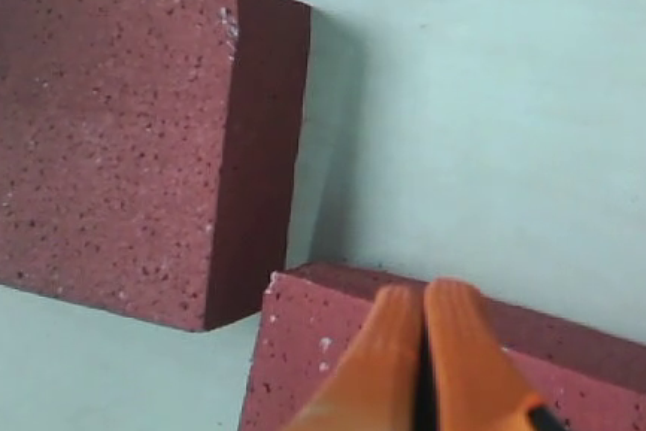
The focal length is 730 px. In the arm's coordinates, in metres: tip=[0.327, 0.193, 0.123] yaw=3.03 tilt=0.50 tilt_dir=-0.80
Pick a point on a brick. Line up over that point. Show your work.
Brick: at (129, 100)
Going straight down, the gripper lands at: (581, 224)
Gap right in the picture ≈ -0.146 m
Gap up in the picture ≈ 0.038 m
Picture right, in the arm's axes = (cos(yaw), sin(yaw)) = (cos(3.03), sin(3.03)) = (-0.994, 0.111)
Picture up, in the arm's axes = (-sin(yaw), cos(yaw)) = (-0.111, -0.994)
Move = gap right × picture right + gap up × picture up = -0.146 × (-0.994, 0.111) + 0.038 × (-0.111, -0.994) = (0.141, -0.054) m
New position = tip + move = (0.327, 0.193) + (0.141, -0.054) = (0.468, 0.139) m
Distance to move = √(0.141² + (-0.054)²) = 0.151 m
Lined up to begin with (within 0.02 m)? 0.151 ≥ 0.02, so no
